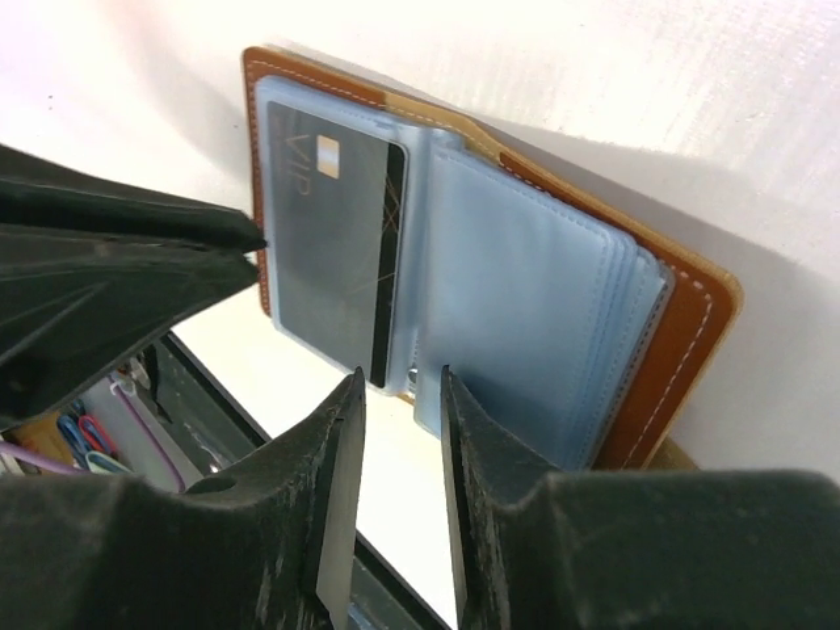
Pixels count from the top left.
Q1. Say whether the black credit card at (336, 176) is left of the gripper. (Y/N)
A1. Y

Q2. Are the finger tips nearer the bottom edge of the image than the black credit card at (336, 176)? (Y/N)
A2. Y

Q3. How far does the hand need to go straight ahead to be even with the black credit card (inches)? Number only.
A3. 2

